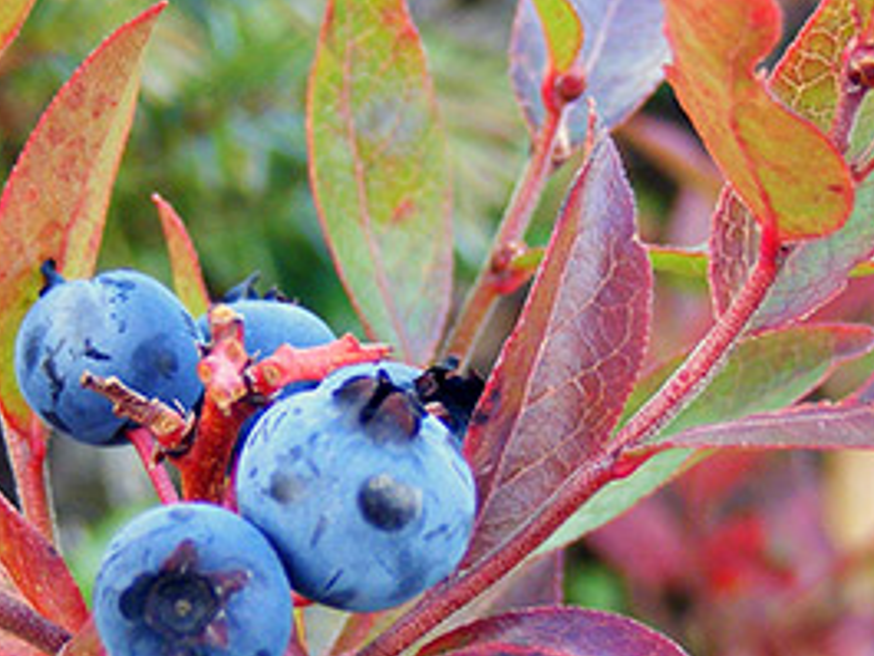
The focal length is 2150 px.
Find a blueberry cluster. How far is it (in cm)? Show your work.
Position in the image: (295, 482)
Opposite edges: (21, 324), (417, 595)
Span in the image = √((417 - 21)² + (595 - 324)²) = 480 px
Physical span ≈ 1.7 cm
Depth = focal length × physical span / span in the image = 2150 × 1.7 / 480 = 7.6 cm
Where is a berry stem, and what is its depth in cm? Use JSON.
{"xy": [562, 499], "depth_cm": 8.4}
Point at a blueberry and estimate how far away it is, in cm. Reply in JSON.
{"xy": [357, 489], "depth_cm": 7.7}
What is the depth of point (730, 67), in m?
0.076
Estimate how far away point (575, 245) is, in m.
0.086
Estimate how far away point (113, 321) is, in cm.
8.6
